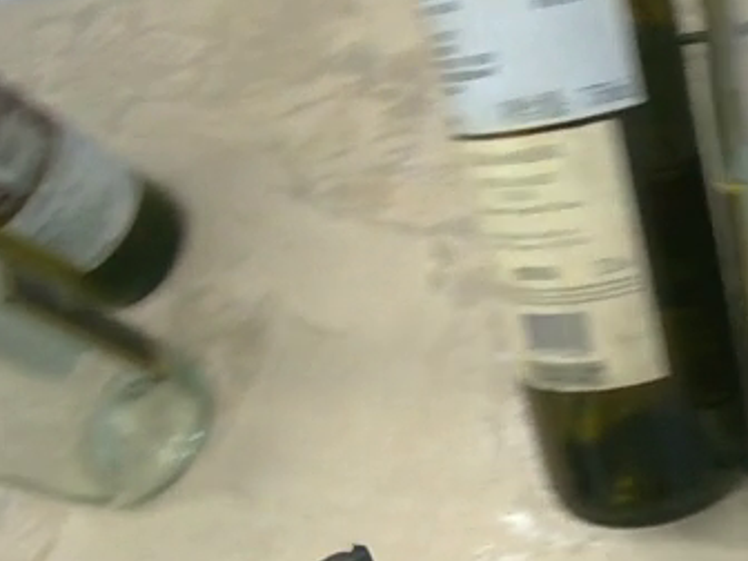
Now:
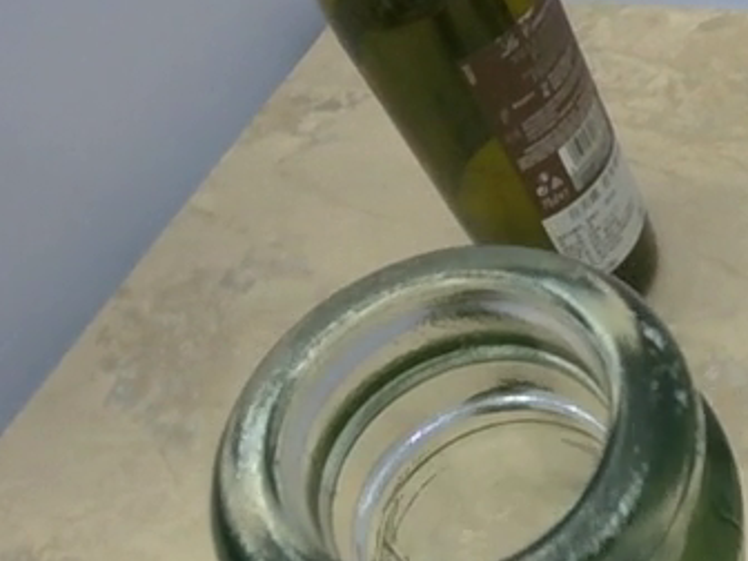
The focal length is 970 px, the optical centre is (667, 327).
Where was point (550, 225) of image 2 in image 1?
[12, 231]
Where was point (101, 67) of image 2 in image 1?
out of view
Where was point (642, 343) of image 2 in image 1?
moved
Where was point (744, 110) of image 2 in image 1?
[258, 64]
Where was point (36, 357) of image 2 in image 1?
out of view
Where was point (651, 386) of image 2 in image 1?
moved
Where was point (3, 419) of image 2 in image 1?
out of view
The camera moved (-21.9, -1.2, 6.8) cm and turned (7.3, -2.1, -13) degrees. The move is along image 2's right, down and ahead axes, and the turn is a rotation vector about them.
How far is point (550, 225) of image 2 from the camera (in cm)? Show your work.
Same point in image 1: (12, 231)
Lens distortion: too large to triangulate
Depth by eye ~ 37.8 cm
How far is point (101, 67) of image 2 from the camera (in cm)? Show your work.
Same point in image 1: out of view, so can't triangulate
Depth by eye ~ 55.3 cm
